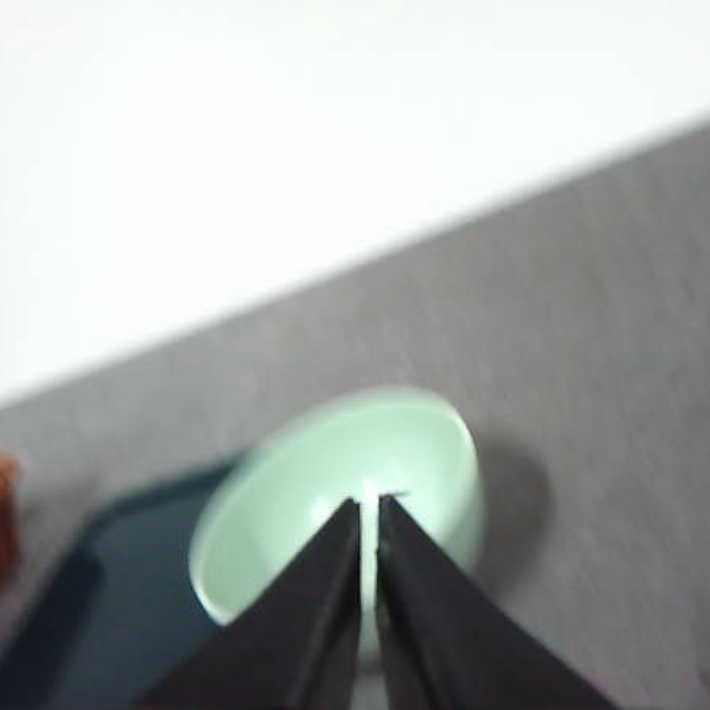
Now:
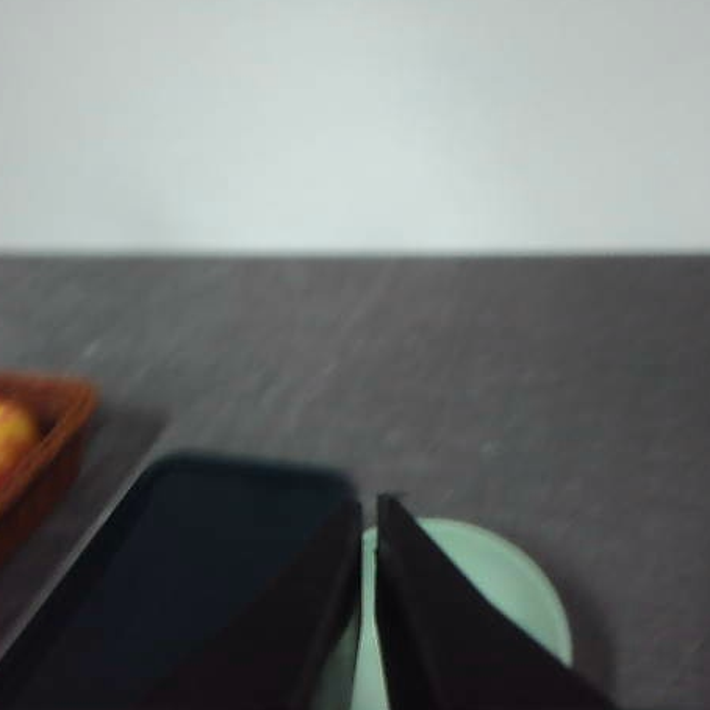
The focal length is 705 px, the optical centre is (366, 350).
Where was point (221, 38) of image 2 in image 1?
[83, 145]
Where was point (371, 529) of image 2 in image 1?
on the gripper
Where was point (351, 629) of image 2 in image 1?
on the gripper
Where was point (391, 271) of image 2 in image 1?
[301, 302]
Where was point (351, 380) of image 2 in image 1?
[274, 387]
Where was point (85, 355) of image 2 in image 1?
[21, 467]
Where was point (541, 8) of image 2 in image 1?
[343, 21]
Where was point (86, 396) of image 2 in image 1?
[5, 464]
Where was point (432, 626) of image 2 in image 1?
on the gripper
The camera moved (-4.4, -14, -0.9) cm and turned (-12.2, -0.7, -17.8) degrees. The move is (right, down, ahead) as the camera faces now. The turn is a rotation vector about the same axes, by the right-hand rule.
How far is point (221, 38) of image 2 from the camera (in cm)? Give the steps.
In image 1: (83, 145)
Lens distortion: small
Corrected for the turn = (83, 145) rotated by (12.2, 0.7, 17.8) degrees = (172, -115)
Shift in y = -115 - 38 = -153 px
Pixels from centre = -115 - 350 = -465 px
Depth = (focal length * move down - pixels from centre * move ahead) / shift = (705 * (-14) - (-465) * (-0.9)) / (-153) = (-9870 - 418.5) / (-153) = -10288.5 / (-153) = 67.2 cm
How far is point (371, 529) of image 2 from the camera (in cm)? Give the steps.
In image 1: it moves with the camera, so can't triangulate
Depth ~ 11.1 cm
